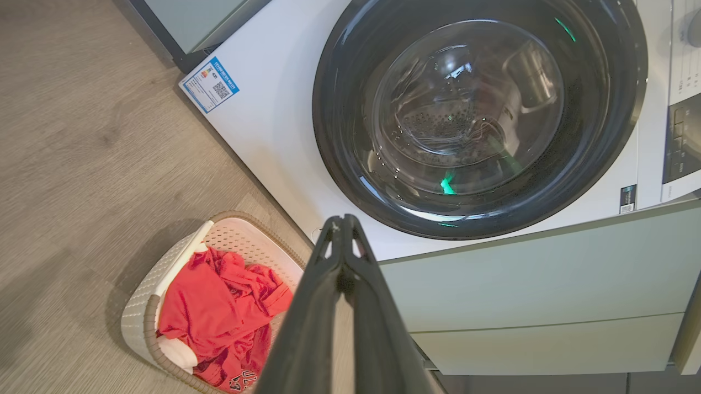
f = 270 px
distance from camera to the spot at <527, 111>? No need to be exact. 0.42 m.
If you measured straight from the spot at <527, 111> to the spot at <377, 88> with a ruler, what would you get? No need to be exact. 0.24 m.
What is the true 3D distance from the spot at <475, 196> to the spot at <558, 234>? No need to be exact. 0.22 m.
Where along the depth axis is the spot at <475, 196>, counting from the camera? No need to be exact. 0.52 m.
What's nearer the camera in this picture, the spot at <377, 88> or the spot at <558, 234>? The spot at <377, 88>.
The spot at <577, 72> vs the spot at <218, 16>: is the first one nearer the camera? Yes.
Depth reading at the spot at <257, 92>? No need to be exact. 0.49 m.
